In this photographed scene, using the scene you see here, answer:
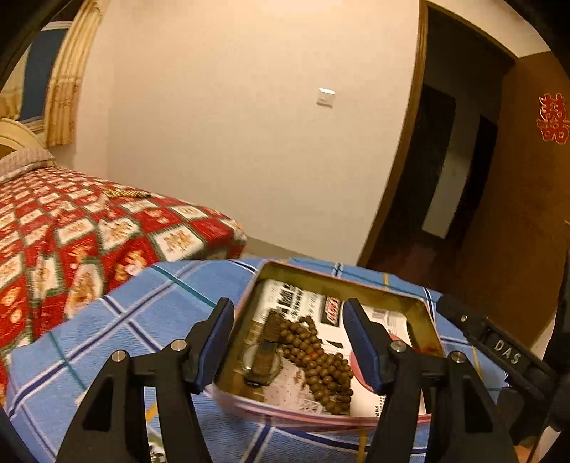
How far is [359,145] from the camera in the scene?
105.9 cm

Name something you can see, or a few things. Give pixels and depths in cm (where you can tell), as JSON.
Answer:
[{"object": "red patterned cover", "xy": [71, 232]}, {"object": "blue plaid cloth", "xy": [125, 320], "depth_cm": 15.7}, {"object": "open tin", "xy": [342, 281], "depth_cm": 23.1}, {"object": "dark doorway", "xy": [445, 177], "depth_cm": 225.3}, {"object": "watch", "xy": [263, 357], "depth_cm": 16.7}]

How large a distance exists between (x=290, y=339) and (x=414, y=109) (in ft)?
4.19

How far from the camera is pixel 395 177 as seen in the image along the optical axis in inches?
42.27

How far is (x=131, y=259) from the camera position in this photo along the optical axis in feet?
0.85

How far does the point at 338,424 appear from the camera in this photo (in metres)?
0.11

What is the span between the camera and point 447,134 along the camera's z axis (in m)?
1.99

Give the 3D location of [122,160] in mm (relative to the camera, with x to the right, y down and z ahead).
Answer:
(-1463, -760, 1427)

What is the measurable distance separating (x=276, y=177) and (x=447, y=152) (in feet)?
8.06

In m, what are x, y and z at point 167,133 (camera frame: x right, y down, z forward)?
(-0.860, -0.805, 1.256)

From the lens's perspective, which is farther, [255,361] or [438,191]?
[438,191]

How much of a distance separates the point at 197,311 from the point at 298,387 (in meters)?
0.12

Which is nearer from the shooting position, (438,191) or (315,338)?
(315,338)

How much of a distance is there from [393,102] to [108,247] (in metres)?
1.32

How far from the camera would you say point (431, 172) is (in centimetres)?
228.2

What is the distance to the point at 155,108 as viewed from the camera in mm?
1180

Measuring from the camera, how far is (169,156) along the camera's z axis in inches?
52.45
